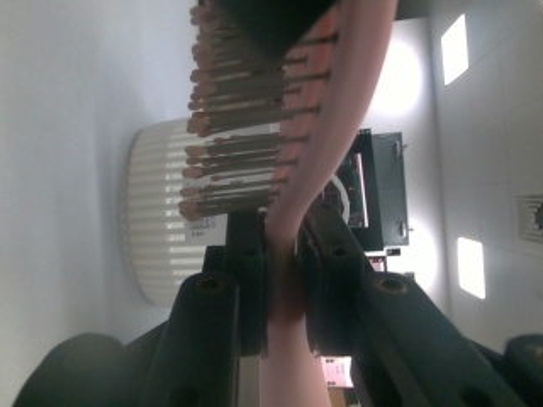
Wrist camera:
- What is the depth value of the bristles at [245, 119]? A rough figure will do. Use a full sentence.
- The bristles at [245, 119] lies at roughly 8 cm from the camera.
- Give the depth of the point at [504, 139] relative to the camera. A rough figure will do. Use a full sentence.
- Relative to the camera, the point at [504, 139] sits at a depth of 292 cm.
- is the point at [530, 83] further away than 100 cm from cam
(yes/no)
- yes
